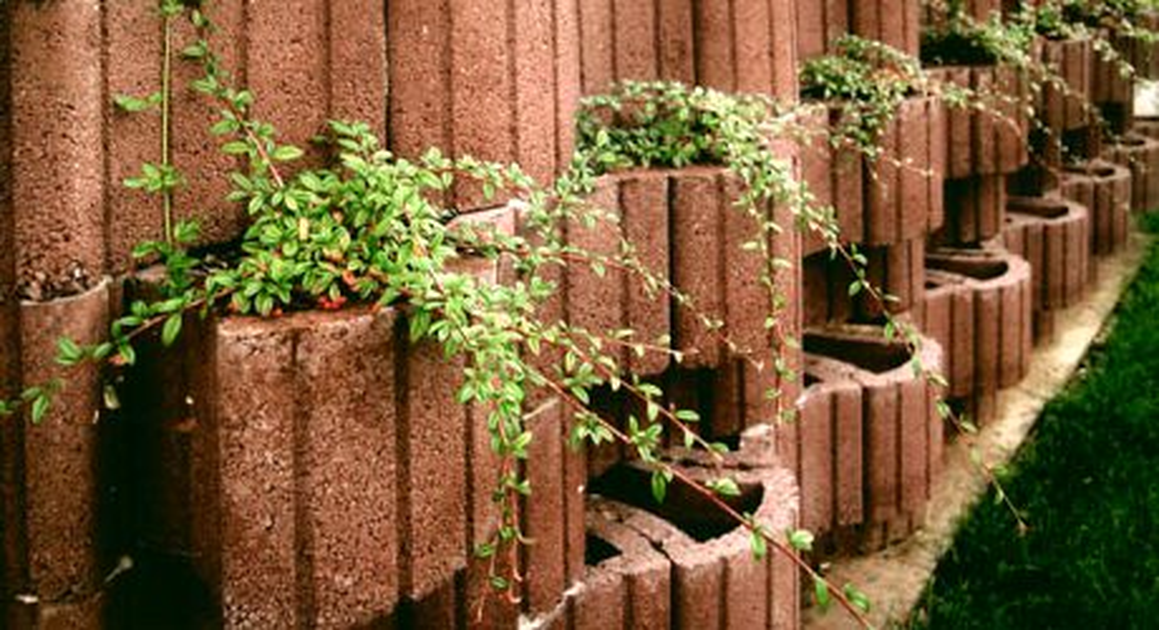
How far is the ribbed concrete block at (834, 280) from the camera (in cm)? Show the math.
Endpoints: (801, 281), (924, 281)
Physical span ≈ 36.6 cm
Span in pixels = 924 - 801 = 123 px
Focal length ≈ 1290 px
Depth = focal length · physical span / span in pixels = 1290 · 36.6 / 123 = 383.9 cm
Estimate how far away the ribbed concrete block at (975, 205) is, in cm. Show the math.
Endpoints: (975, 174), (975, 244)
Physical span ≈ 26.2 cm
Span in pixels = 244 - 174 = 70 px
Depth = focal length · physical span / span in pixels = 1290 · 26.2 / 70 = 482.8 cm
